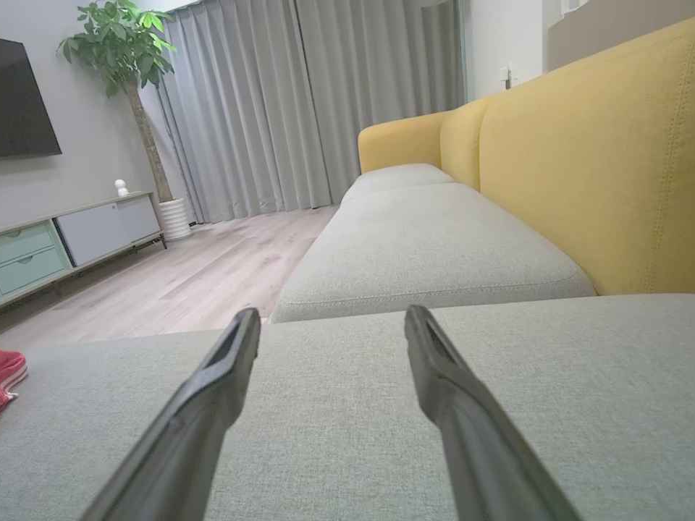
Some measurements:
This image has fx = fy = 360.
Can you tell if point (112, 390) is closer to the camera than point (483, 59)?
yes
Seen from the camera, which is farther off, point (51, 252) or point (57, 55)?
Point (57, 55) is deeper.
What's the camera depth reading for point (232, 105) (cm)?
That's 358 centimetres.
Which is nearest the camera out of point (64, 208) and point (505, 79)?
Pretty sure it's point (505, 79).
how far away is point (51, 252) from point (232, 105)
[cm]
Close to 228 centimetres.
